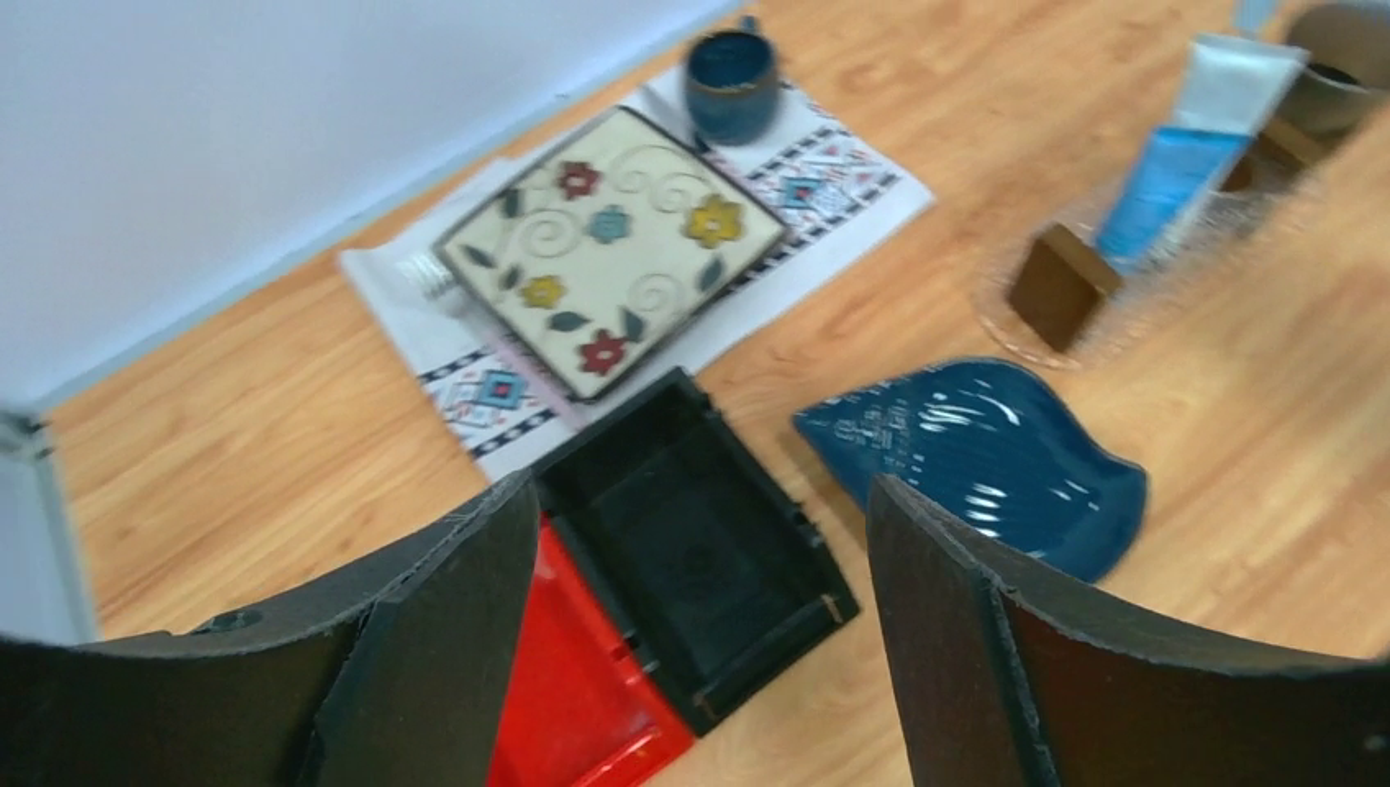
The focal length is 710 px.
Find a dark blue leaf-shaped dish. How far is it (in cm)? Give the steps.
Location: (963, 427)
Endpoints: (830, 400), (1145, 503)
Apparent size = sqrt((1145 - 830)^2 + (503 - 400)^2) = 331 px
True size ≈ 19.7 cm
Depth = focal length * true size / apparent size = 710 * 19.7 / 331 = 42.3 cm
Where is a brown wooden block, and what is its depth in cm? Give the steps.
Location: (1069, 282)
Endpoints: (1026, 260), (1094, 317)
Apparent size = sqrt((1094 - 1026)^2 + (317 - 260)^2) = 89 px
True size ≈ 5.7 cm
Depth = focal length * true size / apparent size = 710 * 5.7 / 89 = 45.5 cm
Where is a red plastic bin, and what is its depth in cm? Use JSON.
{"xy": [590, 733], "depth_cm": 42.8}
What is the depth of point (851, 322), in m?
0.53
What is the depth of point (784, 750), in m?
0.41
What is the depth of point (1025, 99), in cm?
60.2
